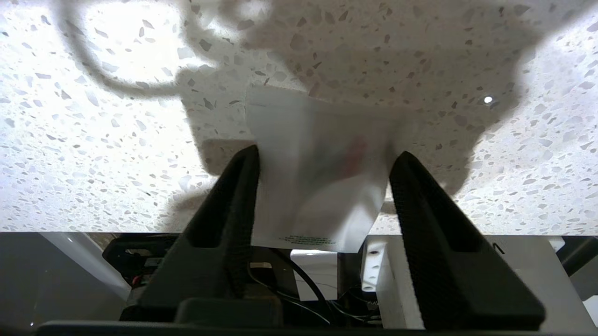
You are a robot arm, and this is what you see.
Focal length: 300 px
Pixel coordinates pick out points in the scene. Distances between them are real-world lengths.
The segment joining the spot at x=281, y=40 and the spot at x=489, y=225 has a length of 149 mm.
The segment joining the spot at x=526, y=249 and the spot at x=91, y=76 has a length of 373 mm.
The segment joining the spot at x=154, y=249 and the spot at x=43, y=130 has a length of 281 mm.
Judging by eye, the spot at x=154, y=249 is 369 mm from the camera.
